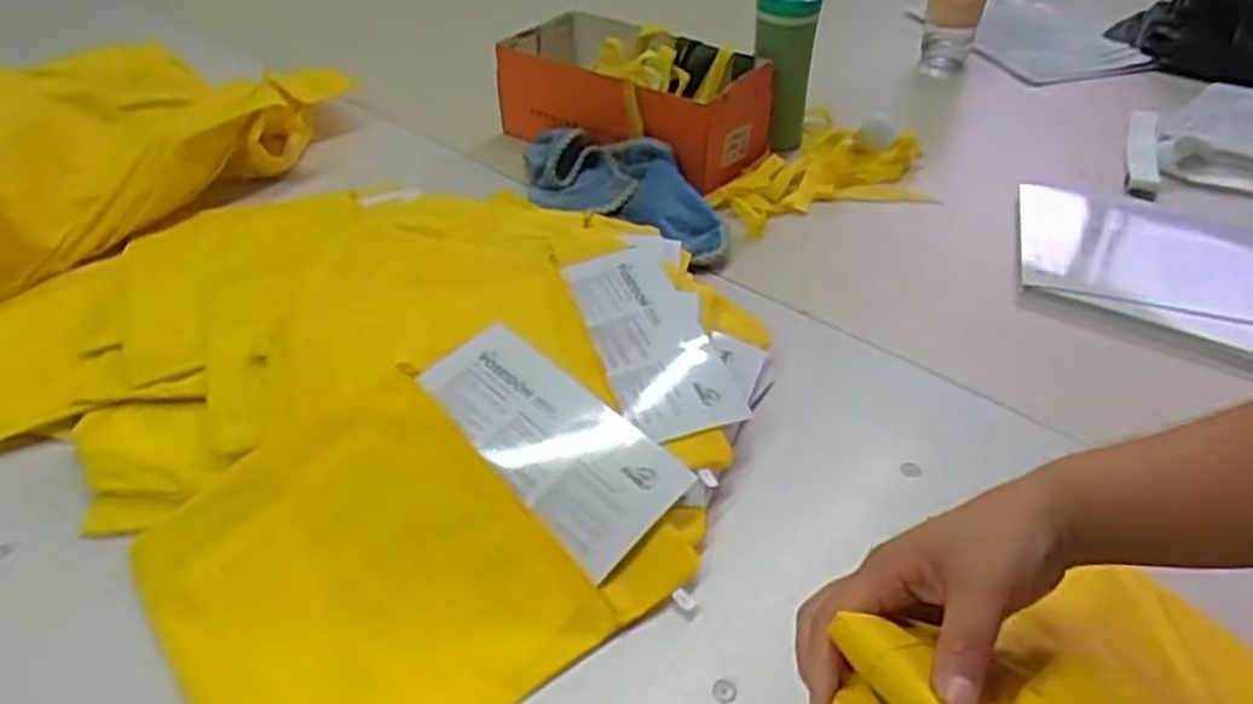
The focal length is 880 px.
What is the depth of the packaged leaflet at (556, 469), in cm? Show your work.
Edge pixels: (461, 344), (648, 532)
Physical size ≈ 18.7 cm
Size in pixels = √((648 − 461)² + (532 − 344)²) = 265 px
Depth = focal length × physical size ÷ size in pixels = 880 × 18.7 ÷ 265 = 62.1 cm
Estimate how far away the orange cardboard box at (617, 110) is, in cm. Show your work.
Edge pixels: (496, 57), (768, 135)
Physical size ≈ 34.3 cm
Size in pixels = √((768 − 496)² + (135 − 57)²) = 283 px
Depth = focal length × physical size ÷ size in pixels = 880 × 34.3 ÷ 283 = 106.7 cm
